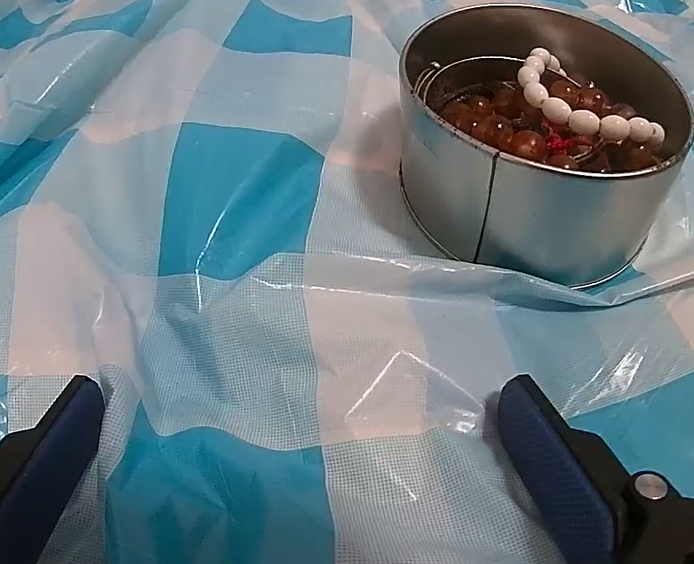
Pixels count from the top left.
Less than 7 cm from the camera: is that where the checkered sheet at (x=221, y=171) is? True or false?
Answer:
false
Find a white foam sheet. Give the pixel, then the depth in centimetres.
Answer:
not in frame
